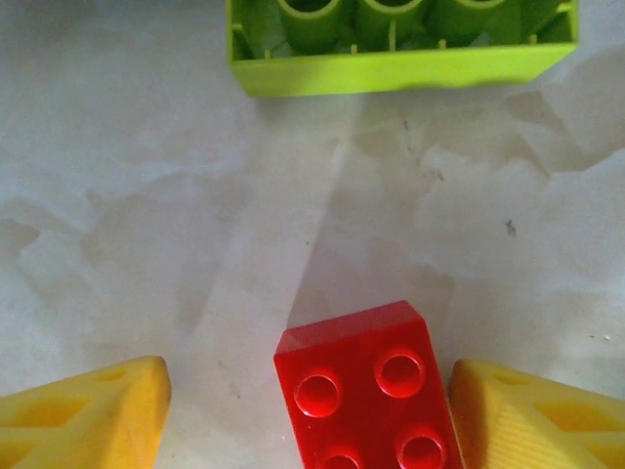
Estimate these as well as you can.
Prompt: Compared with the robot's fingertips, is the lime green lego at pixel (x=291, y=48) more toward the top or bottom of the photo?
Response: Top.

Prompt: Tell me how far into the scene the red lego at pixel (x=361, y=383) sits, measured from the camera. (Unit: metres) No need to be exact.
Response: Approx. 0.07 m.

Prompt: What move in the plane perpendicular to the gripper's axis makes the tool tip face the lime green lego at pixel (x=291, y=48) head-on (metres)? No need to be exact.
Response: 0.00 m to the left / 0.07 m up.

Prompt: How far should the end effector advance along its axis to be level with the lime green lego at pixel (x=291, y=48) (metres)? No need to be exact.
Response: Approx. 0.03 m.

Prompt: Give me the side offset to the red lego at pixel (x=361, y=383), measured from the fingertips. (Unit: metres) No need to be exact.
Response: 0.01 m to the right.

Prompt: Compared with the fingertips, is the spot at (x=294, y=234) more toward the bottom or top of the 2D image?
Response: Top.

